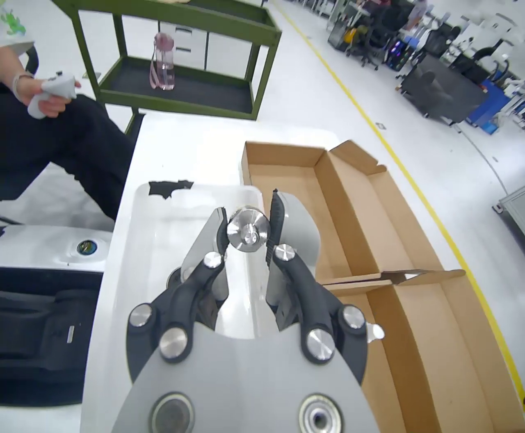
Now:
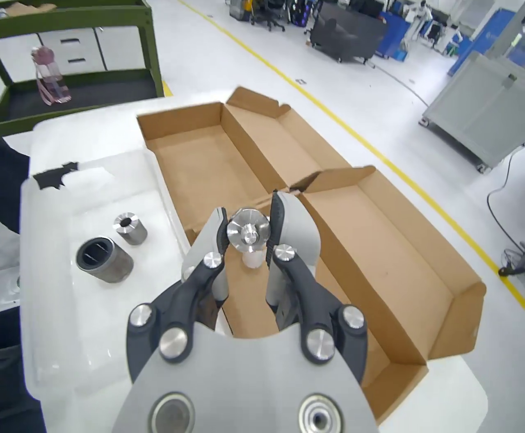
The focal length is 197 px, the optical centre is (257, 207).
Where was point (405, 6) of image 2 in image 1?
[508, 80]
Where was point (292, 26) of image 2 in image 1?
[385, 67]
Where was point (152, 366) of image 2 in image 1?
on the gripper
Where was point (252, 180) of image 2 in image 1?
[333, 240]
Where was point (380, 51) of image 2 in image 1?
[470, 118]
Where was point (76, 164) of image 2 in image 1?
[191, 184]
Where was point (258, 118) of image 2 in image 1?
[353, 174]
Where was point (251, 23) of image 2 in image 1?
[346, 55]
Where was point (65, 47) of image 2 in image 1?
[177, 35]
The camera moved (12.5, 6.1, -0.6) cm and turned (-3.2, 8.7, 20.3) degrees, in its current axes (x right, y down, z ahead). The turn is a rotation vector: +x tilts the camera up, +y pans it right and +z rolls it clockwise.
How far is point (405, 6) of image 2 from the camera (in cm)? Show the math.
Match in image 1: (508, 80)
Lens distortion: too large to triangulate
Estimated depth: about 322.5 cm
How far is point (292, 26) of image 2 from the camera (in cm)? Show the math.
Match in image 1: (385, 67)
Lens distortion: too large to triangulate
Estimated depth: about 362.7 cm
